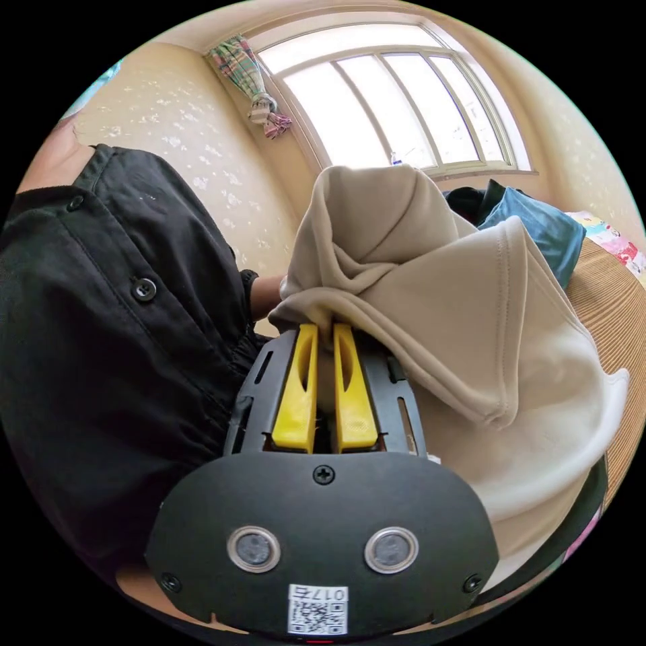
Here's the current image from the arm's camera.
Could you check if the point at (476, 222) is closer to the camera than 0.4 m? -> No.
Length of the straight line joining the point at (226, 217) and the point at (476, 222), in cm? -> 108.4 cm.
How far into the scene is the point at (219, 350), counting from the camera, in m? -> 0.161 m.
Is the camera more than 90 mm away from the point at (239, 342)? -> Yes.
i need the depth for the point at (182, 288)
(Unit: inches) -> 5.0 in.
